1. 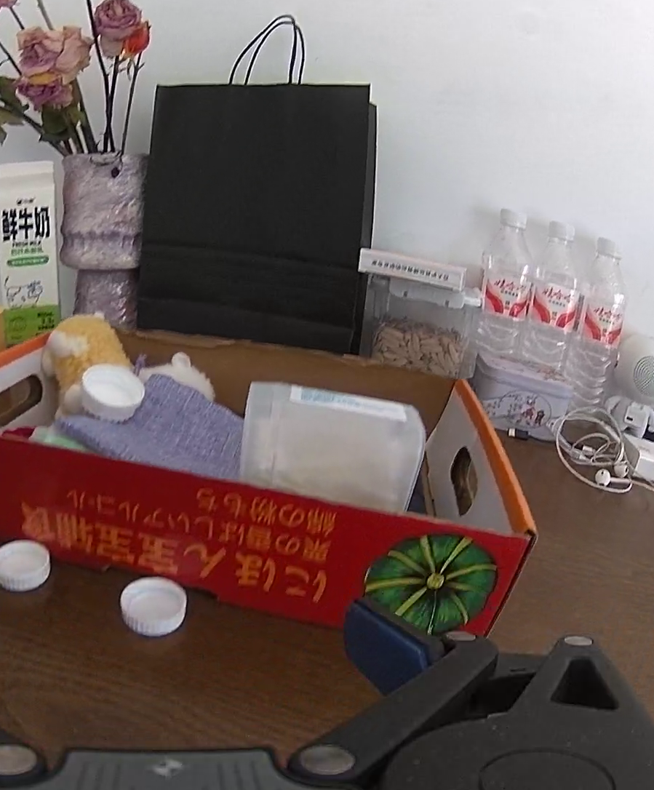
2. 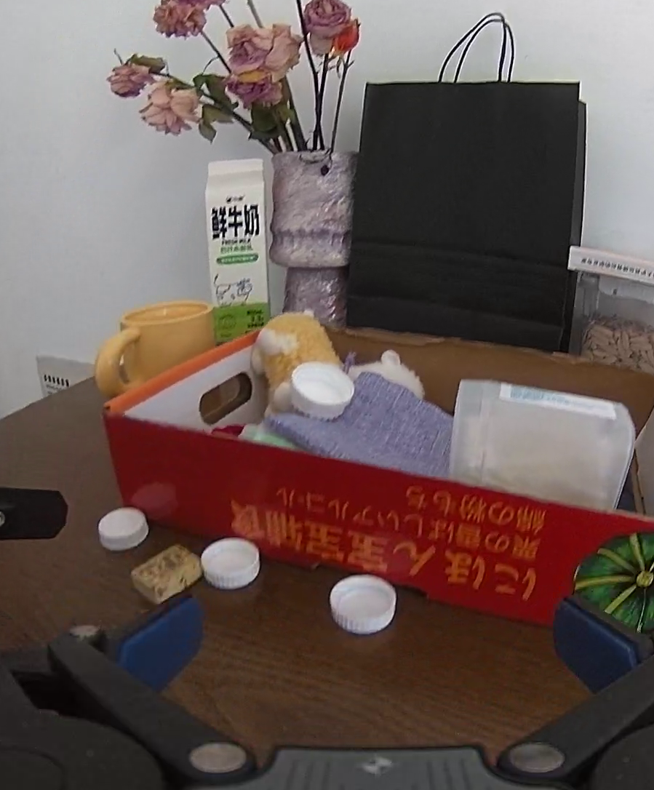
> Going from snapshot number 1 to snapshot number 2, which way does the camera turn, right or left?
left
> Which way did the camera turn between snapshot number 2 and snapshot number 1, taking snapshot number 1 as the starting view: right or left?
left
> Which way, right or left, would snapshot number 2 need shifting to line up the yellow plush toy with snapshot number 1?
left
